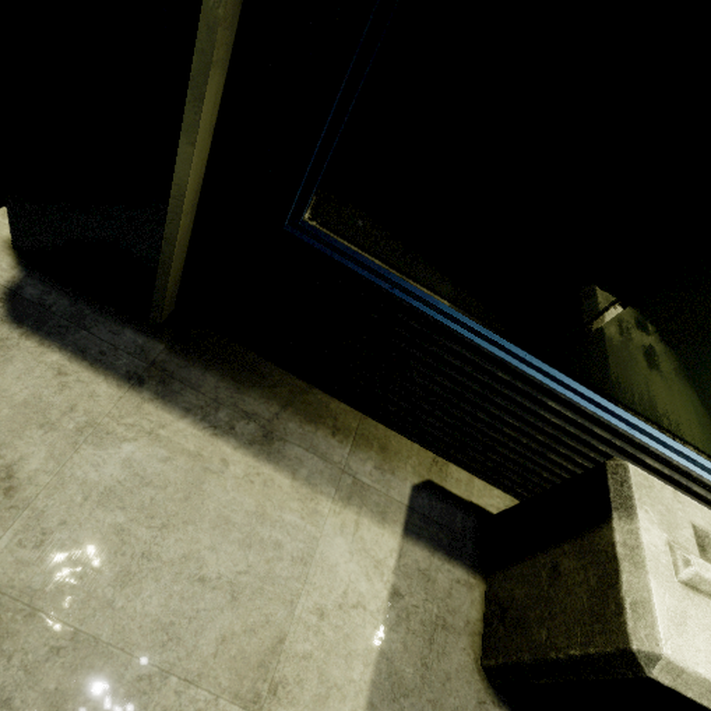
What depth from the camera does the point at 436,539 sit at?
2.69 meters

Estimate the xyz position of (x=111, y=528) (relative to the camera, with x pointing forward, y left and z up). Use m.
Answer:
(1.92, 1.12, -0.79)

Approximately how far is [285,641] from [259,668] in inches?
6.2

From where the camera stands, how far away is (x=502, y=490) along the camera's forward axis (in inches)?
125

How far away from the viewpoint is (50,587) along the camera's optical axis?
5.55 feet

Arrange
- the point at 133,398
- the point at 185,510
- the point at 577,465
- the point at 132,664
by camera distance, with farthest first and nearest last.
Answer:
the point at 577,465 → the point at 133,398 → the point at 185,510 → the point at 132,664

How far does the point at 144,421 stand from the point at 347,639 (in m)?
1.50

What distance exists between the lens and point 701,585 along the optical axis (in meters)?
1.96

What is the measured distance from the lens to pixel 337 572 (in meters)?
2.29

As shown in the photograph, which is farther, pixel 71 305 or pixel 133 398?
pixel 71 305

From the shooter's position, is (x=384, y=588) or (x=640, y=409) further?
(x=640, y=409)

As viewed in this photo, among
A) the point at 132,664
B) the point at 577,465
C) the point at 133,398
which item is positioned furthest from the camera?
the point at 577,465

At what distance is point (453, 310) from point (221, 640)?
1919 mm

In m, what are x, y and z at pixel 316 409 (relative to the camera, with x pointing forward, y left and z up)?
(2.85, 0.26, -0.36)

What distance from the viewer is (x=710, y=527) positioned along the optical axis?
2281 mm

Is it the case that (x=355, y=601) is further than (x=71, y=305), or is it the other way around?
(x=71, y=305)

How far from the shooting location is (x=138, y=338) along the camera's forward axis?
8.41 ft

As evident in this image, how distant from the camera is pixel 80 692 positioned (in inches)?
61.2

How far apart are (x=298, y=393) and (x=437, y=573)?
135 cm

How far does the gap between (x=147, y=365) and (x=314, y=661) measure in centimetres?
176

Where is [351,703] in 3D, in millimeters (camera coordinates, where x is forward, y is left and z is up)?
(1961, 26, -1575)

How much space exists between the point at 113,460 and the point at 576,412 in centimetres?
244

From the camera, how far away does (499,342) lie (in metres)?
2.42
